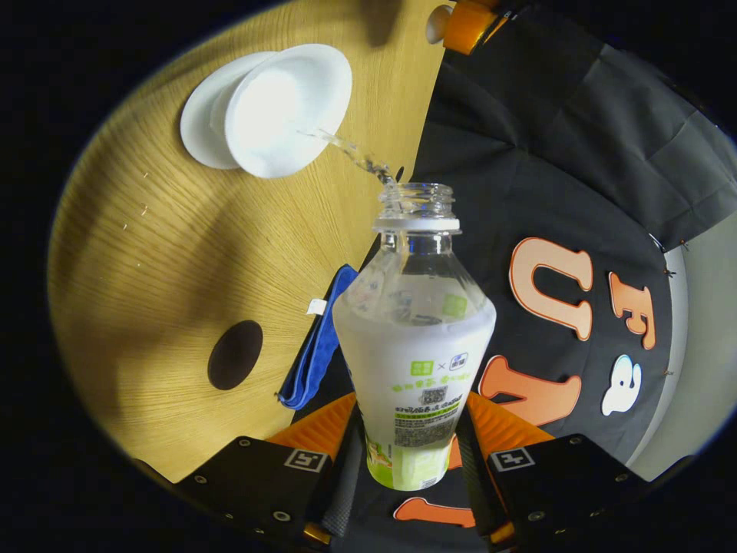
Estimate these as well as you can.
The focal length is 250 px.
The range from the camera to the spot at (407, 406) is 7.6 centimeters.
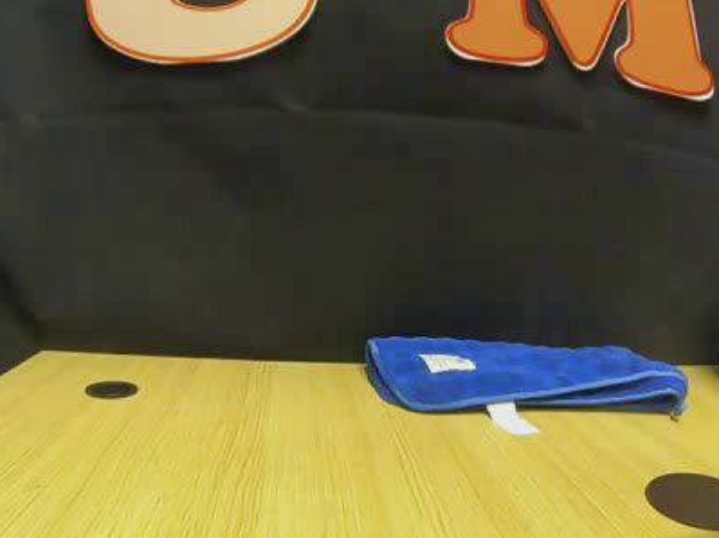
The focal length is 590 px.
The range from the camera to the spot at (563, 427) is 51.2 centimeters.
